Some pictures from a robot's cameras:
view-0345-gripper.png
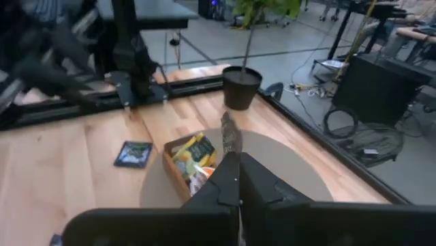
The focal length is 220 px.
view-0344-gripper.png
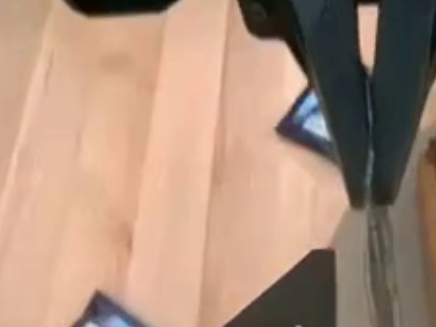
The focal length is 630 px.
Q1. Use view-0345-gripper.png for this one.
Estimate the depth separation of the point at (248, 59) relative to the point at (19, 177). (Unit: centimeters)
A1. 291.2cm

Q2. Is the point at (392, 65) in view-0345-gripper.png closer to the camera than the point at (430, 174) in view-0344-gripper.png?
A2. nope

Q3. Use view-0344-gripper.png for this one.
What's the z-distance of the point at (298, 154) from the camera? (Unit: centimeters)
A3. 41.5cm

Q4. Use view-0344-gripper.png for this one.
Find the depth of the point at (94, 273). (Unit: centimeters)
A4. 41.0cm

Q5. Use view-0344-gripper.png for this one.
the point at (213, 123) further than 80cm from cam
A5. nope

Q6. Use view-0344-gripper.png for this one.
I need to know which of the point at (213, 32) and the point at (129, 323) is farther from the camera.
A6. the point at (213, 32)

